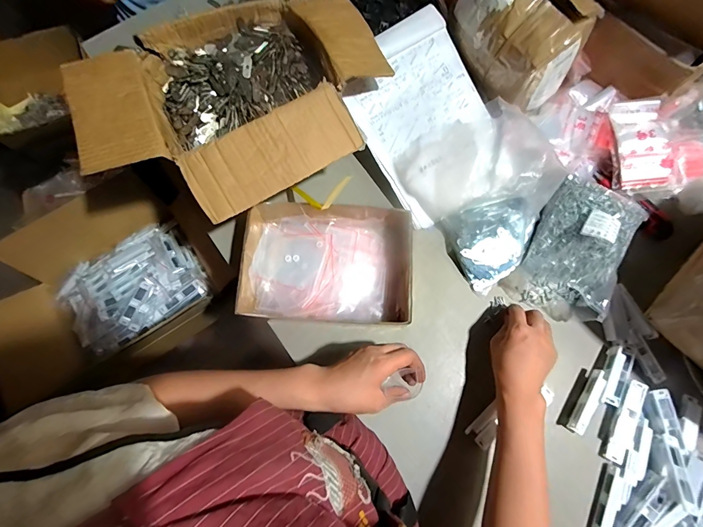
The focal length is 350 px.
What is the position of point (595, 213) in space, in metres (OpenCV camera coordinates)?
(0.363, -0.074, 0.522)

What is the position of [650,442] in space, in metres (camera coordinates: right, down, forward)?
(0.421, 0.252, 0.494)

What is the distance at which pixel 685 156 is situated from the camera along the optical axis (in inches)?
23.19

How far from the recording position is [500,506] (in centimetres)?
39.5

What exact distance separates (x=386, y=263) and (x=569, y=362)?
330 mm

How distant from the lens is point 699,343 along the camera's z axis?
1.505ft

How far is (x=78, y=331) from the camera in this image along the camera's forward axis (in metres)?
0.72

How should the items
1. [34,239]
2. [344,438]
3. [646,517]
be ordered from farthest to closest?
[34,239]
[646,517]
[344,438]

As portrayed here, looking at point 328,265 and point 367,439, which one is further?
point 328,265

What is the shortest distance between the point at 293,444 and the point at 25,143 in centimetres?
108.5

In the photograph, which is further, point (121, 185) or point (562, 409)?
point (121, 185)

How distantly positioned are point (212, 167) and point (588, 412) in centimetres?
62.0

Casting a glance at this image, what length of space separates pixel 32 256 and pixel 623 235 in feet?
3.39

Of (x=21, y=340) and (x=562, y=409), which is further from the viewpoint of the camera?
(x=21, y=340)

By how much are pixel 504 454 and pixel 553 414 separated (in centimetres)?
16.3

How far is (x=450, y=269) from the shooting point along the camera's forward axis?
1.921 ft

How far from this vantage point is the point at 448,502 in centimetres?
52.1

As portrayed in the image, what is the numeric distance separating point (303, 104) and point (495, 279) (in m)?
0.39

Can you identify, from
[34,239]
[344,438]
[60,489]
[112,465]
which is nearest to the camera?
[60,489]

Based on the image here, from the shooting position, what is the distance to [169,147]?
18.10 inches

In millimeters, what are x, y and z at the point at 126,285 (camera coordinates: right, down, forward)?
(-459, 45, 715)

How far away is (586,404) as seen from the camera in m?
0.50

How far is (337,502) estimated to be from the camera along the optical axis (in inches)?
12.10
